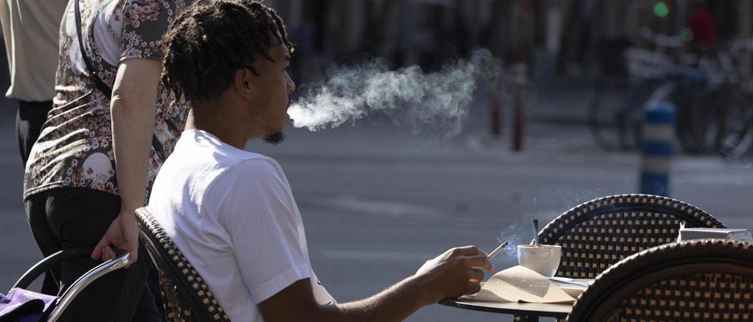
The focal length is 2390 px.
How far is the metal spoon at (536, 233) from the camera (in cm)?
615.0
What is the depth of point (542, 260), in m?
5.863
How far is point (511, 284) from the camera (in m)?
5.488
